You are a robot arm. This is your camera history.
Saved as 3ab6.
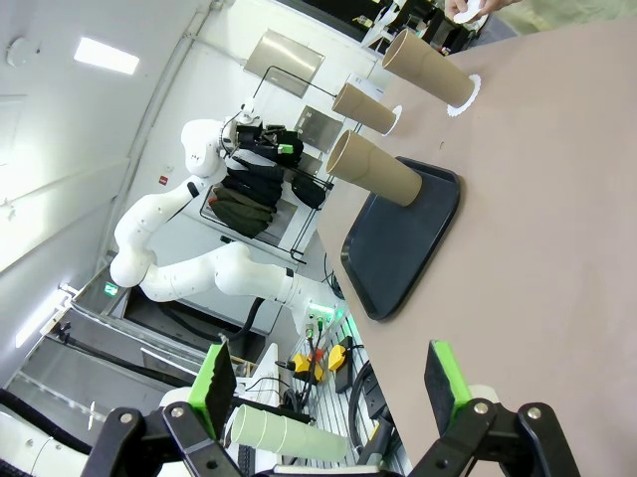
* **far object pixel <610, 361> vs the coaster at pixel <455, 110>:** coaster at pixel <455, 110>
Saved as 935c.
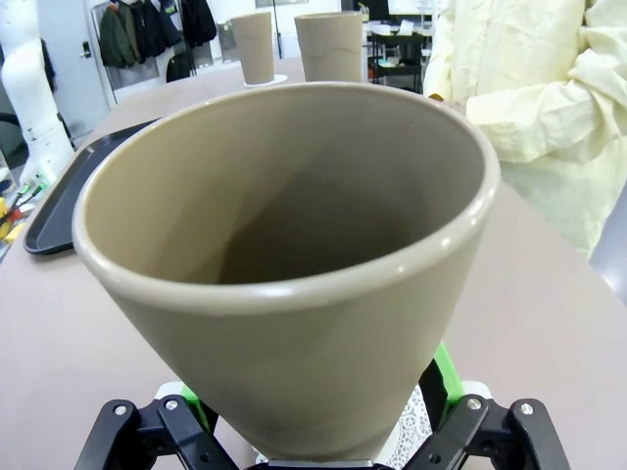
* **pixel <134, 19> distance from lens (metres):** 2.8
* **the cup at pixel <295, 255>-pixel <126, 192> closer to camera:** pixel <126, 192>
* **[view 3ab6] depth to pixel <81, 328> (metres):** 3.1
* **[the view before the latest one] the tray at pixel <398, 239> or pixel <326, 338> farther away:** pixel <326, 338>
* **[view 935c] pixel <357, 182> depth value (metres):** 0.1
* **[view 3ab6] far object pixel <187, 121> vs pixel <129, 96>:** pixel <187, 121>
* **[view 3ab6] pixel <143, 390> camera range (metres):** 3.0
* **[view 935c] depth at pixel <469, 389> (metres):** 0.1
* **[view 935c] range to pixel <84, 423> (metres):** 0.2
